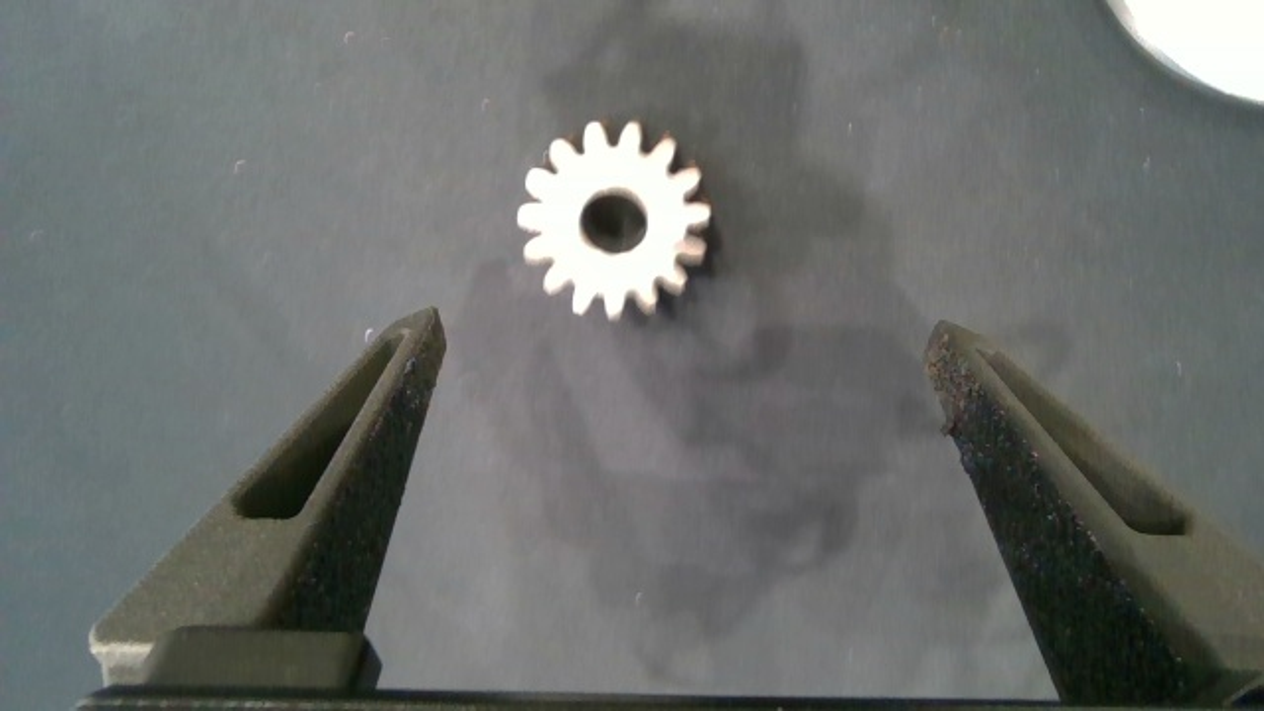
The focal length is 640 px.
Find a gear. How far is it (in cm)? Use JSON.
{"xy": [613, 190], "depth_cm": 14.4}
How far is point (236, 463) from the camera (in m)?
0.20
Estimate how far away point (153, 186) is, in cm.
16.7
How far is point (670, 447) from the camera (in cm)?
19.3
